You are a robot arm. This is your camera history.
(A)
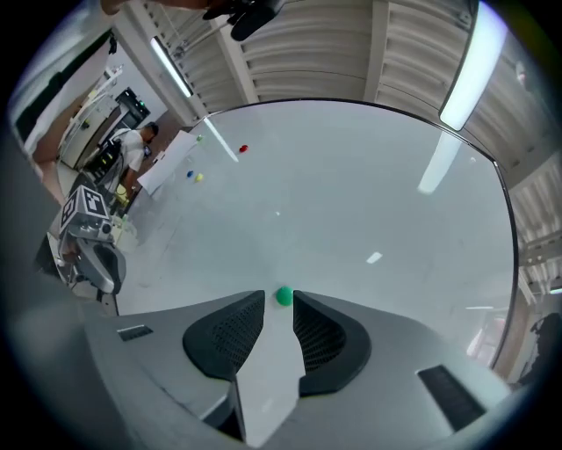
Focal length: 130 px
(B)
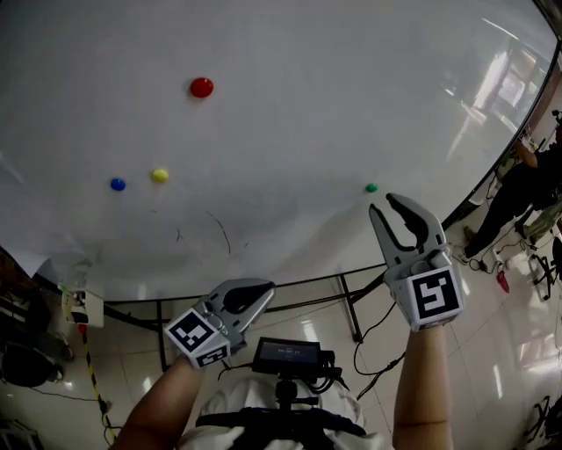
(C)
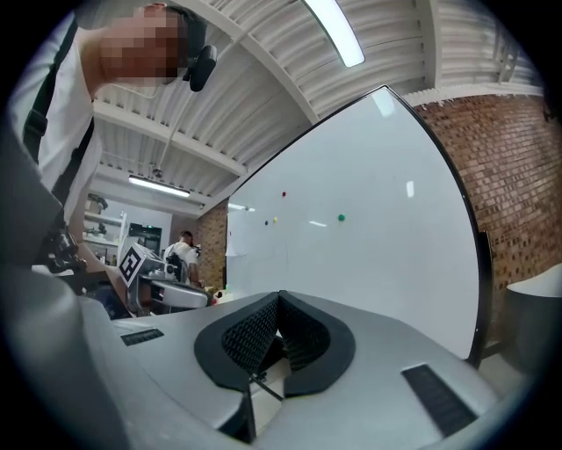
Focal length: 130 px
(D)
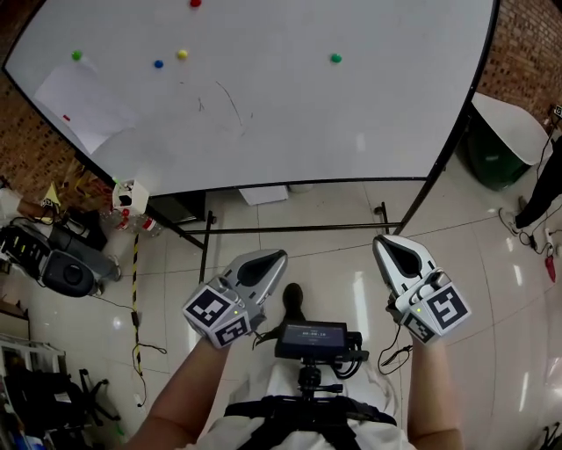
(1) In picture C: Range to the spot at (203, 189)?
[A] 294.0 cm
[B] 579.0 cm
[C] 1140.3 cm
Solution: A
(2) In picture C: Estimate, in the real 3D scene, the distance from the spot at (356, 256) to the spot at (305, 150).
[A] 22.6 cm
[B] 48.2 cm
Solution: B
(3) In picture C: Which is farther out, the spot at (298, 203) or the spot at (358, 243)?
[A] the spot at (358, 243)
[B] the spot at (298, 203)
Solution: B
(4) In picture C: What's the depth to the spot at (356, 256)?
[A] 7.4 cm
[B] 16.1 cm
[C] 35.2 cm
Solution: C
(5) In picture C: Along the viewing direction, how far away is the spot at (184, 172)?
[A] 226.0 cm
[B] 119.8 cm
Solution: A
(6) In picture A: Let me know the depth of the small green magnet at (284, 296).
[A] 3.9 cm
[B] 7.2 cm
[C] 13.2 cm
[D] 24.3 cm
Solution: C
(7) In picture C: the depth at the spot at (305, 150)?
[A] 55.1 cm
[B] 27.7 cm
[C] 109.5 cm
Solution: A
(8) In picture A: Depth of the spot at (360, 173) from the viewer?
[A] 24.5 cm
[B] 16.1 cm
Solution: B
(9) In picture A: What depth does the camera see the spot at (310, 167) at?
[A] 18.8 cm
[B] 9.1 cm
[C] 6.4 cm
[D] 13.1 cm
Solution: A
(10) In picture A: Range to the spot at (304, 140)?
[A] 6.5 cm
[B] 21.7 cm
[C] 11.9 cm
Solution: B
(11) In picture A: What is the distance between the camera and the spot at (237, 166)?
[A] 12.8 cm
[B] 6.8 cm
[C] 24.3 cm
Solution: C
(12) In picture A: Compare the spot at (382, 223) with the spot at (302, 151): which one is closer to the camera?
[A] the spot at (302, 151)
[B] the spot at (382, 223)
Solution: B
